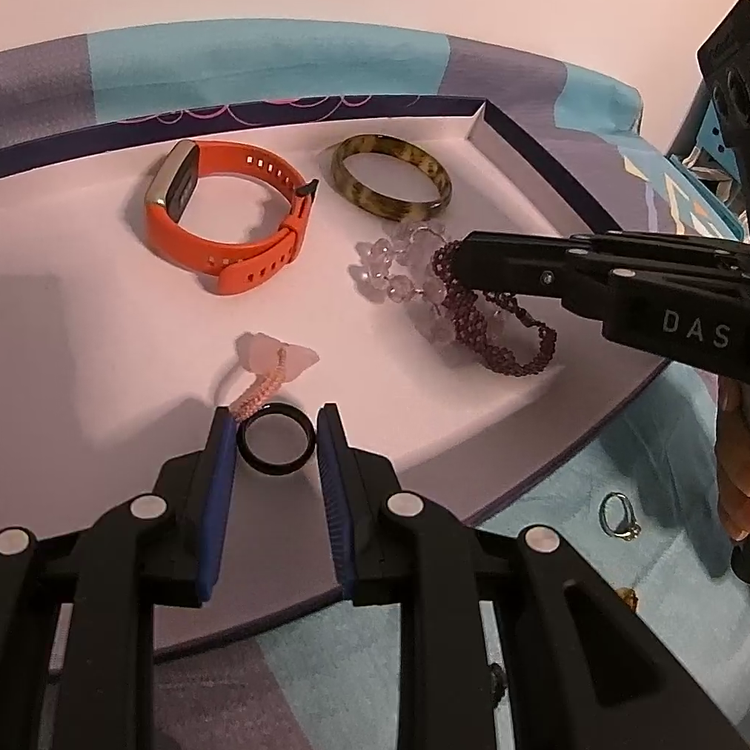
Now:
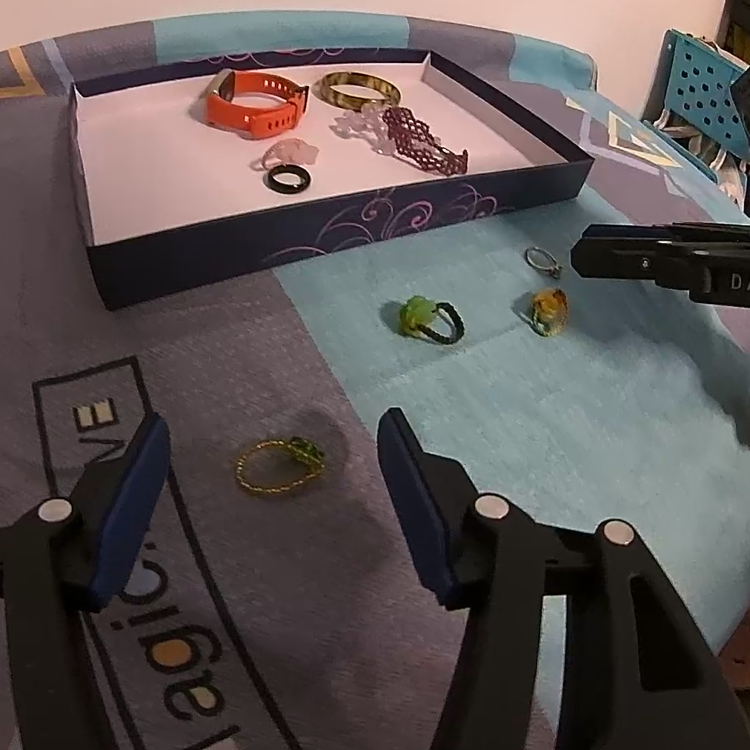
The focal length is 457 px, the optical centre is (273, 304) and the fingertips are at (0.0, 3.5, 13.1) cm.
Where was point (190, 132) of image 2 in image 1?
[124, 259]
